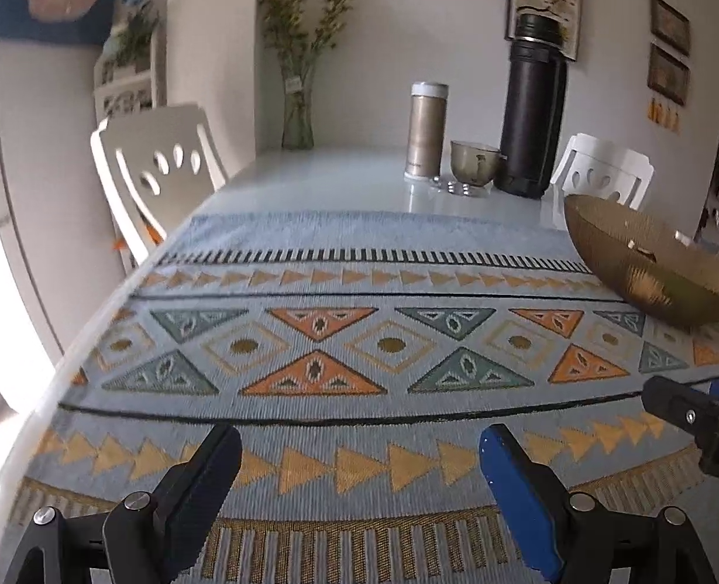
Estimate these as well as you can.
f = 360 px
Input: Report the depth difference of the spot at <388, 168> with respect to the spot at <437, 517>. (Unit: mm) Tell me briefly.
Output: 599 millimeters farther.
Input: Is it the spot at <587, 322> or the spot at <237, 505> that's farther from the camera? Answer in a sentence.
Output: My answer is the spot at <587, 322>.
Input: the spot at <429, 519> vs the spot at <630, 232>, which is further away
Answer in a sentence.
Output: It would be the spot at <630, 232>.
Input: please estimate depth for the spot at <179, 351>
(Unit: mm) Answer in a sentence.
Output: The spot at <179, 351> sits about 220 millimeters away.
